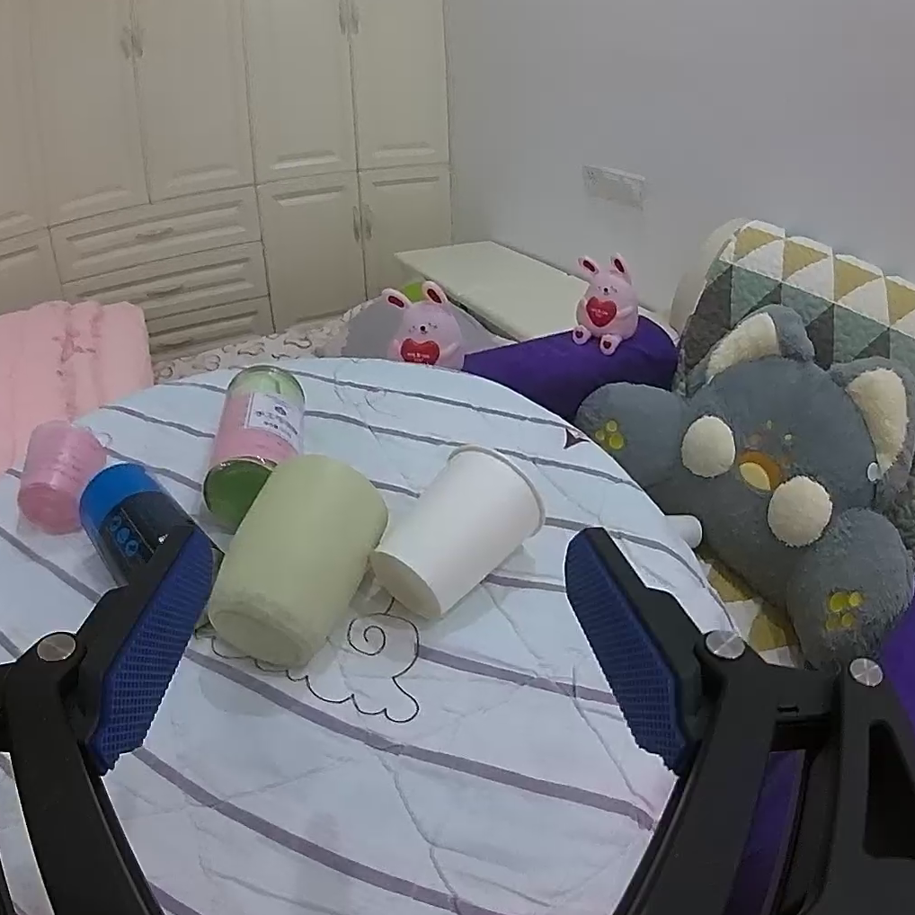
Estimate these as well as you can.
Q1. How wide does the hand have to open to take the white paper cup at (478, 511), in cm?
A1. I'd put it at 5.7 cm.

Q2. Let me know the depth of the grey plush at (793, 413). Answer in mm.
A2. 615 mm or so.

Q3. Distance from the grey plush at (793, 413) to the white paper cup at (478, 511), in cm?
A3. I'd say 60.0 cm.

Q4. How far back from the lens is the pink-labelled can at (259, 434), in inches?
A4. It's about 14.4 in away.

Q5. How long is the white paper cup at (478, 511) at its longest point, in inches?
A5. It comes to about 4.0 in.

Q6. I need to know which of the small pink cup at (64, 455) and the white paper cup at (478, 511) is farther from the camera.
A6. The small pink cup, it's more distant.

